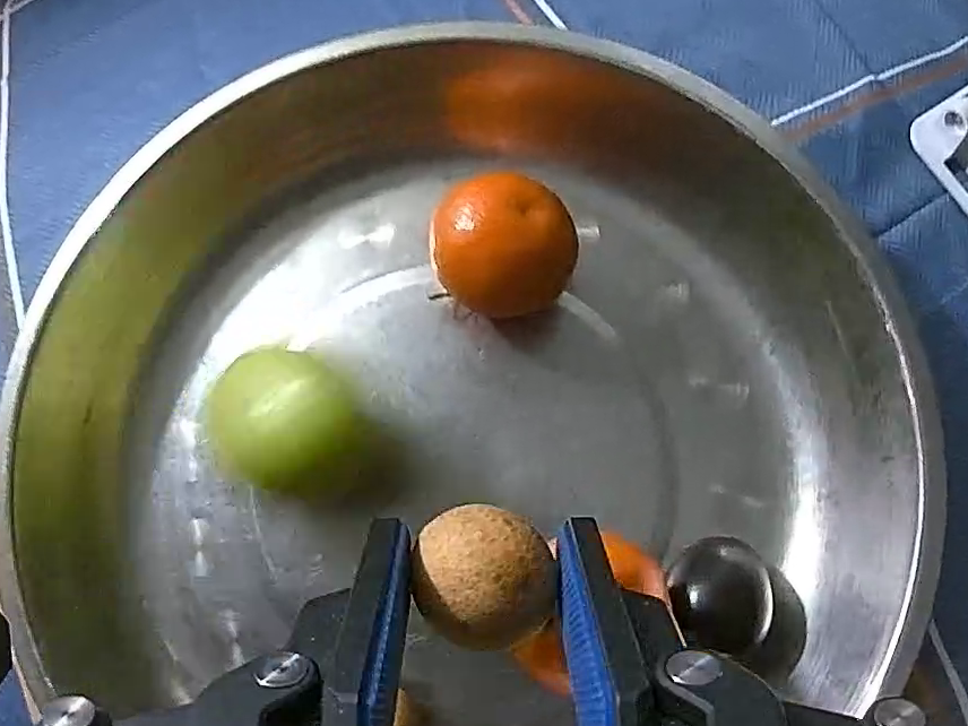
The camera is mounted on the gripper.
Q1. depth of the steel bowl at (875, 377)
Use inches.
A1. 5.8

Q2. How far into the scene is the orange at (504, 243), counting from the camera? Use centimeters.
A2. 15.8

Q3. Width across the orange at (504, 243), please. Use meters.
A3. 0.036

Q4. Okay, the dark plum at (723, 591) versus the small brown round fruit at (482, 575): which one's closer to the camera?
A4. small brown round fruit

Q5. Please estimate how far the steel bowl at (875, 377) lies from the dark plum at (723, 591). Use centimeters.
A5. 6.3

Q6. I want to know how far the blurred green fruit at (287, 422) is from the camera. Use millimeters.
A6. 146

